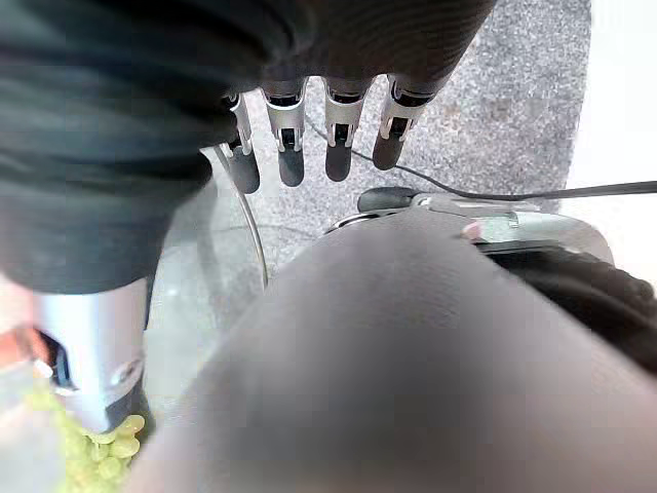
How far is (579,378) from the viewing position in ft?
0.28

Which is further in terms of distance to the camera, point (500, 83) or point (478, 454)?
point (500, 83)

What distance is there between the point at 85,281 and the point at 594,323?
0.18 m

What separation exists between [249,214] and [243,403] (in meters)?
0.66

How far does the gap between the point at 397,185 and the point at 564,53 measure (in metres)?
0.36

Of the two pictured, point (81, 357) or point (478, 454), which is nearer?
point (478, 454)

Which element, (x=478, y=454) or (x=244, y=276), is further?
(x=244, y=276)

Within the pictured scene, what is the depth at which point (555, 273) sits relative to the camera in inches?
6.18

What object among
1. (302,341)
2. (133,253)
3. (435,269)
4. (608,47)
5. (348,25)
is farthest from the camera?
(608,47)

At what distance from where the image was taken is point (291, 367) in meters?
0.09

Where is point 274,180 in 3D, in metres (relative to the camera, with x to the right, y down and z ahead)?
(-0.083, -0.176, 0.696)

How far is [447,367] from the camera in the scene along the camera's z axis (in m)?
0.09

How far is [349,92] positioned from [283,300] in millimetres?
75

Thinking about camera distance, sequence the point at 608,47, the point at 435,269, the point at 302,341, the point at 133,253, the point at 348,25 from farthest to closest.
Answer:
the point at 608,47 > the point at 435,269 > the point at 302,341 > the point at 133,253 > the point at 348,25

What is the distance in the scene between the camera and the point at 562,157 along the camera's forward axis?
621 mm

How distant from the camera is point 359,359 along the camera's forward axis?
0.306 feet

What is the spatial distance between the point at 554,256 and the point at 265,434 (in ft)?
0.56

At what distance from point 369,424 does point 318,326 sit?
0.121ft

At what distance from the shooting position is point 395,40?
6.5cm

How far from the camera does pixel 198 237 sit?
75.5 centimetres

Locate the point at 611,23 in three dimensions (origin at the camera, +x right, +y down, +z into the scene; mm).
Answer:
(525, -422, 560)

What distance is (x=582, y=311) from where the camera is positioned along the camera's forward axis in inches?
5.39

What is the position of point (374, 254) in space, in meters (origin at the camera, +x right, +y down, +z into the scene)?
(0.028, -0.004, 0.152)
